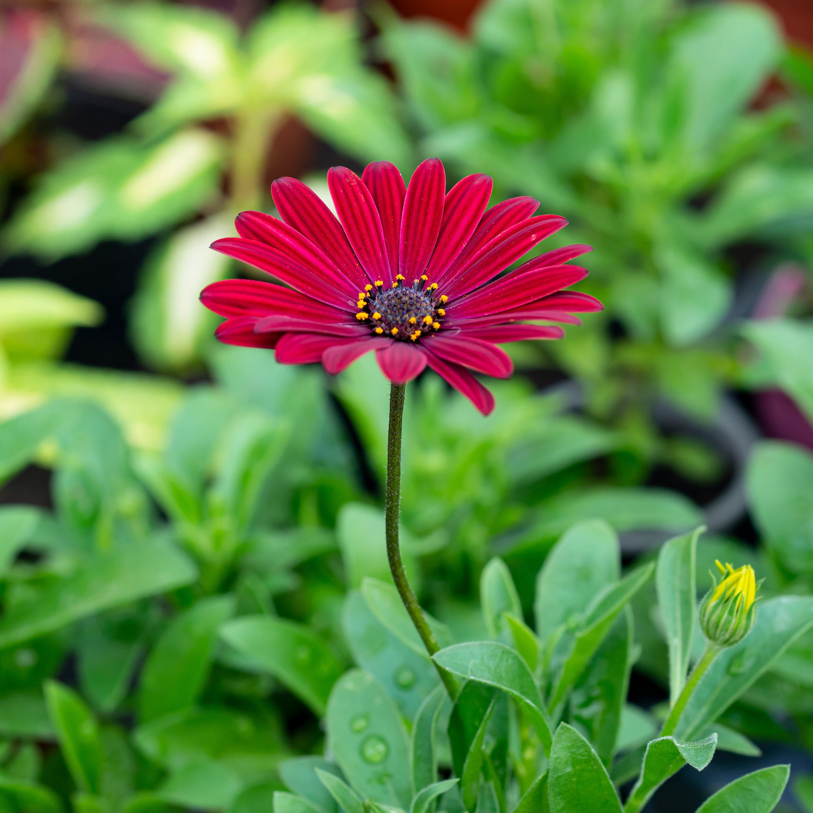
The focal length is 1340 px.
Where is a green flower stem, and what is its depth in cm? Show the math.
Location: (393, 532)
Edges: (393, 384), (452, 698)
Apparent size = √((452 − 393)² + (698 − 384)²) = 319 px
Actual size ≈ 4.7 cm
Distance from the camera = focal length × actual size / apparent size = 1340 × 4.7 / 319 = 19.7 cm
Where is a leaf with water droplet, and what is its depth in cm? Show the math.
Location: (387, 657)
Edges: (345, 600), (423, 701)
Apparent size = √((423 − 345)² + (701 − 600)²) = 128 px
Actual size ≈ 2.4 cm
Distance from the camera = focal length × actual size / apparent size = 1340 × 2.4 / 128 = 25.1 cm
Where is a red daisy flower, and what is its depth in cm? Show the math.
Location: (399, 275)
Edges: (210, 285), (581, 279)
Apparent size = √((581 − 210)² + (285 − 279)²) = 371 px
Actual size ≈ 5.9 cm
Distance from the camera = focal length × actual size / apparent size = 1340 × 5.9 / 371 = 21.3 cm
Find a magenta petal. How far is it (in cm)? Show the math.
Location: (262, 301)
Edges: (201, 293), (346, 312)
Apparent size = √((346 − 201)² + (312 − 293)²) = 146 px
Actual size ≈ 2.2 cm
Distance from the camera = focal length × actual size / apparent size = 1340 × 2.2 / 146 = 20.2 cm
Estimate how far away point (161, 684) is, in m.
0.286
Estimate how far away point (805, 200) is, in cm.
36.5
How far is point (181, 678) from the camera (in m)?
0.283
